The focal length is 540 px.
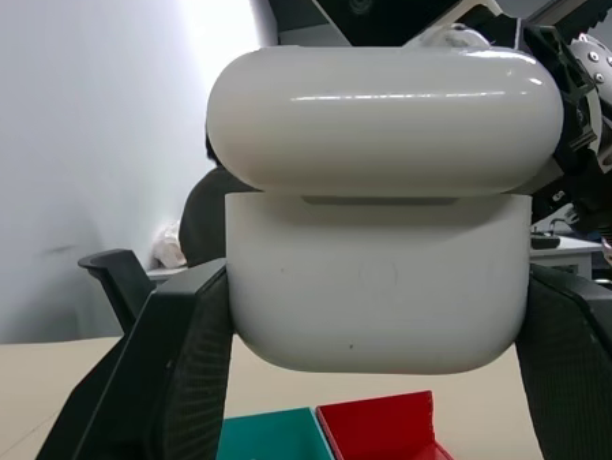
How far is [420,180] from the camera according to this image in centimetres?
7.6

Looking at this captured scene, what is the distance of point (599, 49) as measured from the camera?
0.718ft

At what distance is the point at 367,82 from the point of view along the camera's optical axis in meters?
0.073

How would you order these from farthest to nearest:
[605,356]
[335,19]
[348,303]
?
[335,19] > [348,303] > [605,356]

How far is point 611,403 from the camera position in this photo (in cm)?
6.0

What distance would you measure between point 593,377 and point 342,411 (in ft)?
0.895

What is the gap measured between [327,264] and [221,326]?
0.068 ft

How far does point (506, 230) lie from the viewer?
8.3 cm

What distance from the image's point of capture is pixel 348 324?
85 mm

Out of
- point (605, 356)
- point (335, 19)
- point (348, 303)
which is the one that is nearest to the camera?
point (605, 356)

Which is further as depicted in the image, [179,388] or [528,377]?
[528,377]

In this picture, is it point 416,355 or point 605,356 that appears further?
point 416,355

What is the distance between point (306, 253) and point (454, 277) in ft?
0.078

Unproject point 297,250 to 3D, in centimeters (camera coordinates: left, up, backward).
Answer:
(0.1, -0.3, -8.6)

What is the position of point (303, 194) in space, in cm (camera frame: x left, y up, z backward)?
(0.0, 0.5, -8.3)

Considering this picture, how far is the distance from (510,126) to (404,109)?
0.015m

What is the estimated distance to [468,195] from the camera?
0.080 m

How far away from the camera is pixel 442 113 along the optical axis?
0.071 meters

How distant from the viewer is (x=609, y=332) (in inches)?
2.59

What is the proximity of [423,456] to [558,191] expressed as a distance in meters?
0.192

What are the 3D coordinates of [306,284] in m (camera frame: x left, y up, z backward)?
(0.000, -0.009, -0.086)

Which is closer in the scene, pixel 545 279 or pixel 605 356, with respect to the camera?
pixel 605 356

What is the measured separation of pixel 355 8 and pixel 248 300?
0.119 meters
